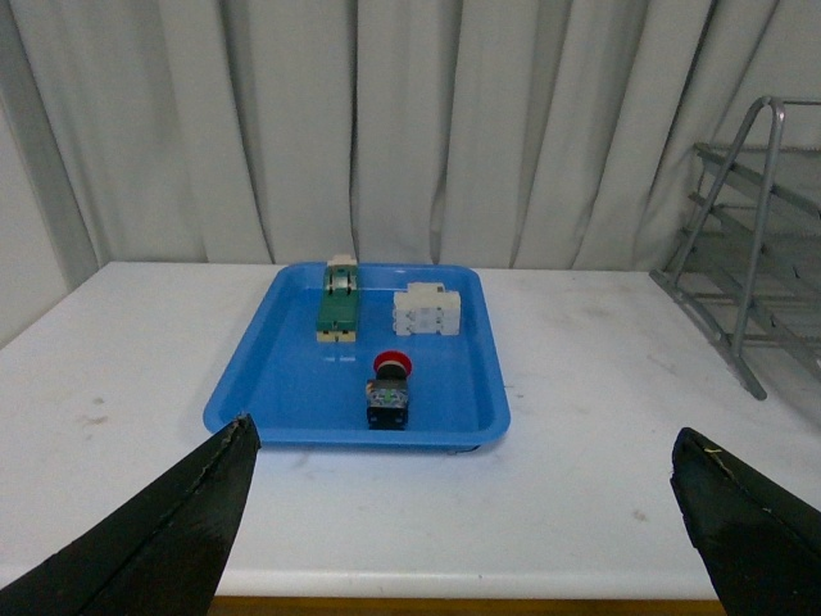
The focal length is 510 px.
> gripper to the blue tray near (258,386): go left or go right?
Left.
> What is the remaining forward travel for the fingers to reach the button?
29.0 centimetres.
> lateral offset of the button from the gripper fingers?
2.8 centimetres left.
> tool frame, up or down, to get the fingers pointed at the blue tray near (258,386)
Down.
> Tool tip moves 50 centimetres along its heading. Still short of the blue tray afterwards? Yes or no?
No.
